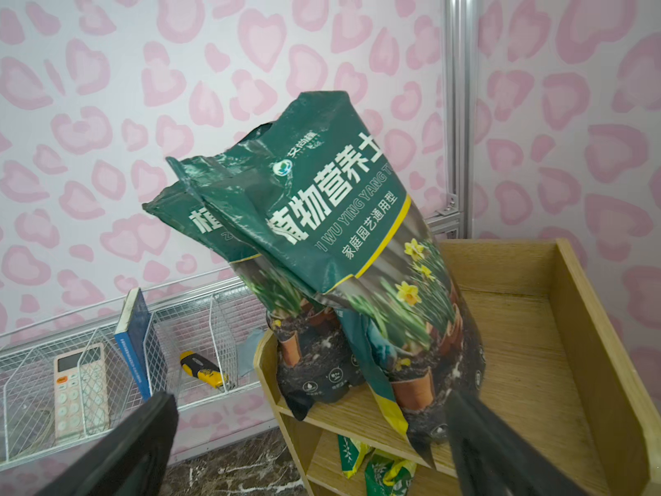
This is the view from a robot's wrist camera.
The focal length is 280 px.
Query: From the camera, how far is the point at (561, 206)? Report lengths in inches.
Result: 16.4 inches.
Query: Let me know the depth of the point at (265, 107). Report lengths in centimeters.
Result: 46.4 centimeters.
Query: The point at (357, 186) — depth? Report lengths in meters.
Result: 0.273 meters.
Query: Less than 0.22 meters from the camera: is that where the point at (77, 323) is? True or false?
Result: False.
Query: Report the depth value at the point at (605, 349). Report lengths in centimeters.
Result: 24.4 centimeters.
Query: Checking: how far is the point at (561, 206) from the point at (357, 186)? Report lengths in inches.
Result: 12.9 inches.
